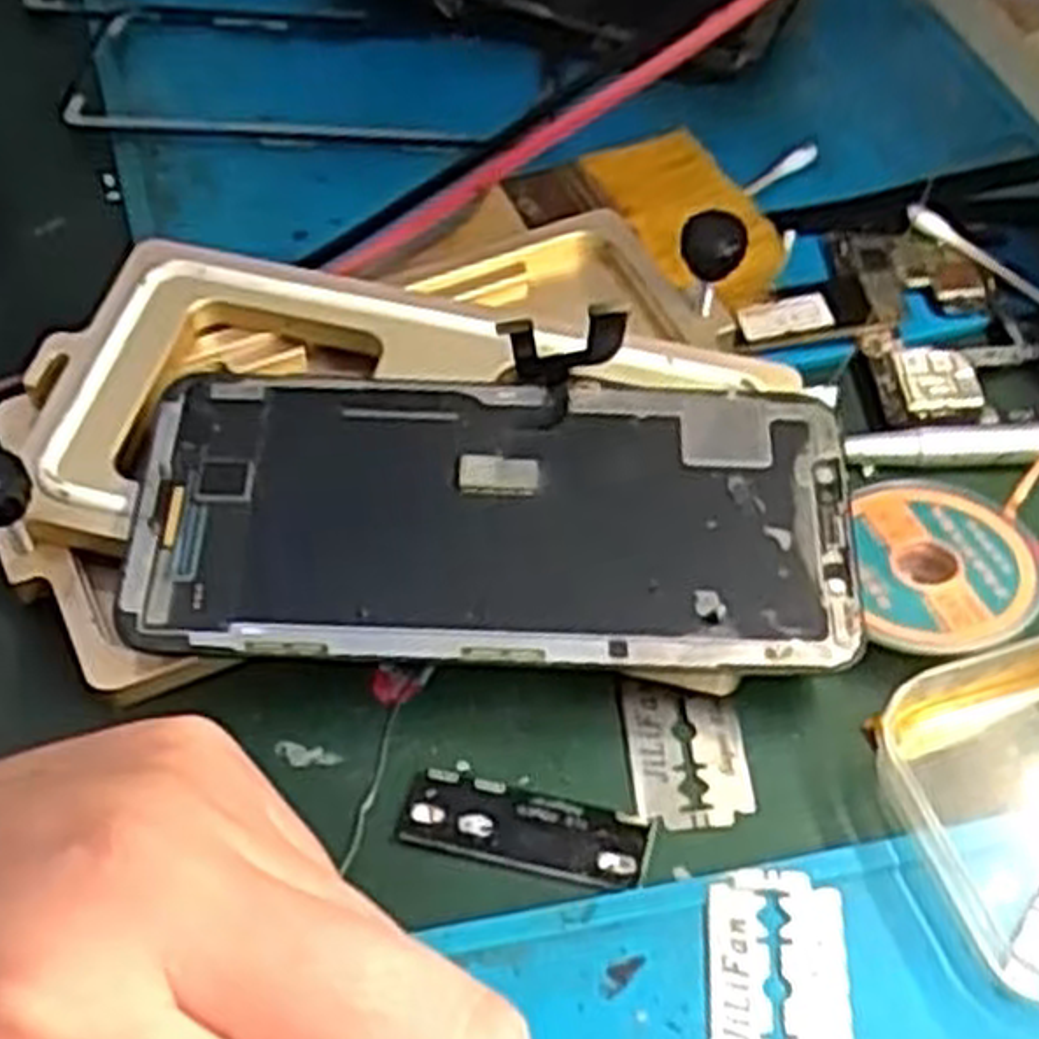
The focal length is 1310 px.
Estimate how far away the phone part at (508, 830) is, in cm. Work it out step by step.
Edge pixels: (404, 801), (646, 861)
True size ≈ 4.5 cm
Size in pixels = sqrt((646 - 404)^2 + (861 - 801)^2) = 249 px
Depth = focal length * true size / size in pixels = 1310 * 4.5 / 249 = 23.7 cm
